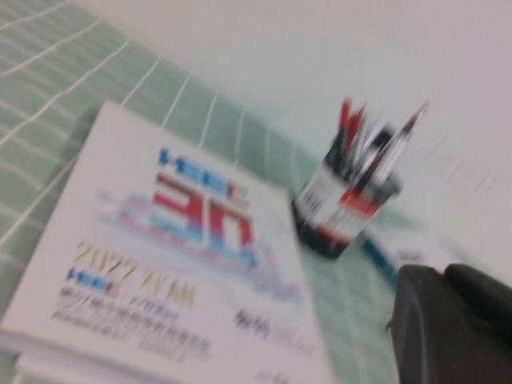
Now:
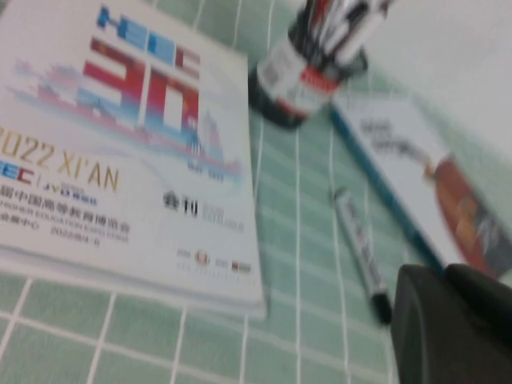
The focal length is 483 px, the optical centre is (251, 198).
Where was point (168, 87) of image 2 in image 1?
[225, 215]
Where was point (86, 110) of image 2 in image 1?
[159, 233]
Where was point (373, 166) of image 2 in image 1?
hidden
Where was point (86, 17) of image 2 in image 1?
[150, 156]
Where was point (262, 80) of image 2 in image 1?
[302, 209]
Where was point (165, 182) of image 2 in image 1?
[234, 301]
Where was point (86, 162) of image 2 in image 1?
[164, 279]
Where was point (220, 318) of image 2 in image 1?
out of view
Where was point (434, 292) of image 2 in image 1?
on the gripper
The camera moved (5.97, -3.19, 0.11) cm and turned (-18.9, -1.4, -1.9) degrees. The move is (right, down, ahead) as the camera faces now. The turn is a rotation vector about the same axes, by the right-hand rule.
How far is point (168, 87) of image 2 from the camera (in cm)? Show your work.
Same point in image 1: (225, 215)
Lens distortion: small
Corrected for the turn = (225, 215) rotated by (18.9, 1.4, 1.9) degrees = (238, 51)
Parallax in x = 238 - 168 = 70 px
Pixels from centre = 238 - 251 = -13 px
Depth = (focal length * move right - pixels from centre * move ahead) / parallax = (483 * 5.97 - (-13) * 0.11) / 70 = (2883.51 - (-1.43)) / 70 = 2884.94 / 70 = 41.2 cm
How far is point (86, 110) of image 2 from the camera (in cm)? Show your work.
Same point in image 1: (159, 233)
Lens distortion: small
Corrected for the turn = (159, 233) rotated by (18.9, 1.4, 1.9) degrees = (170, 68)
Parallax in x = 170 - 86 = 84 px
Pixels from centre = 170 - 251 = -81 px
Depth = (focal length * move right - pixels from centre * move ahead) / parallax = (483 * 5.97 - (-81) * 0.11) / 84 = (2883.51 - (-8.91)) / 84 = 2892.42 / 84 = 34.4 cm
